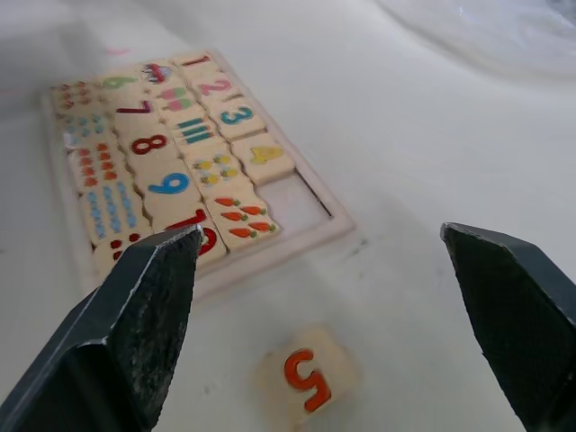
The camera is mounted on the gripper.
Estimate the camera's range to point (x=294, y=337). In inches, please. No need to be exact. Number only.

6

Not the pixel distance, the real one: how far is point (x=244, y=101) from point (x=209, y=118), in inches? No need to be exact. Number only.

1

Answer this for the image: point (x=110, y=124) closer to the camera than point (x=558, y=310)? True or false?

false

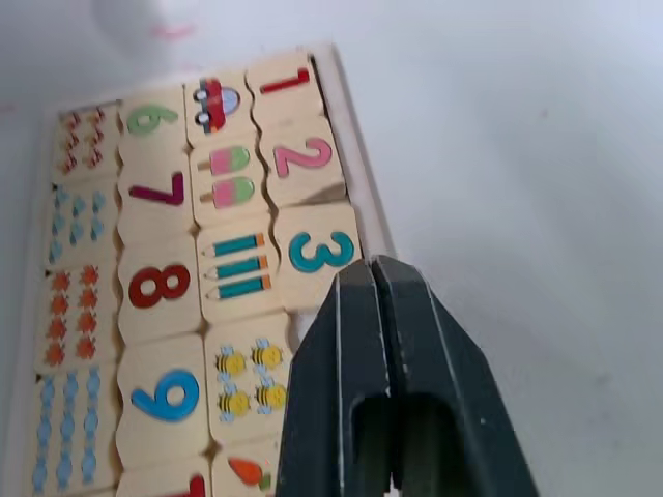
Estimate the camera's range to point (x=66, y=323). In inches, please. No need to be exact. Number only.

5

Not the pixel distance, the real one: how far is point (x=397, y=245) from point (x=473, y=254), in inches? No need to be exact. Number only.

1

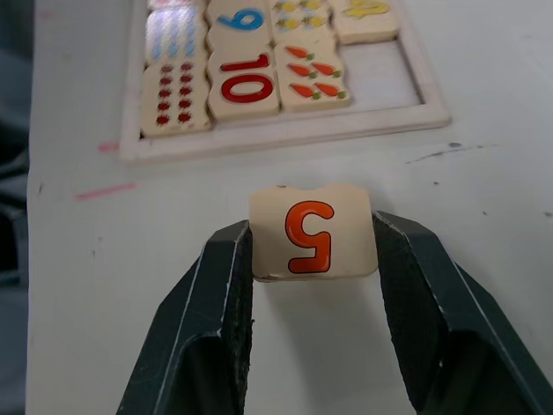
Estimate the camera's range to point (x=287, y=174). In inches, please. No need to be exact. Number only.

5

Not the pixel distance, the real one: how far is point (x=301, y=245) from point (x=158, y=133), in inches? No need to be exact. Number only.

3

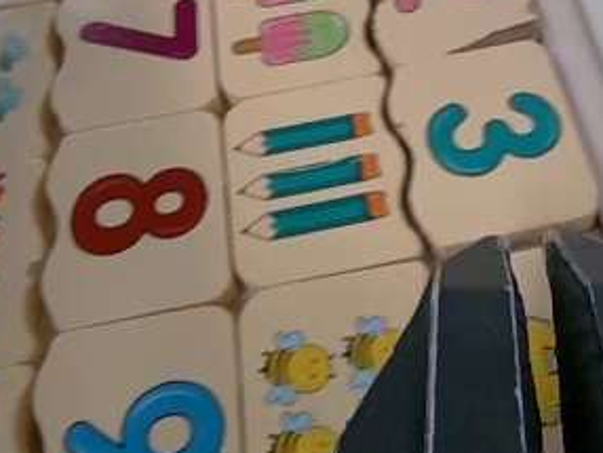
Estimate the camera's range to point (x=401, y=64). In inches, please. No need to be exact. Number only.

5

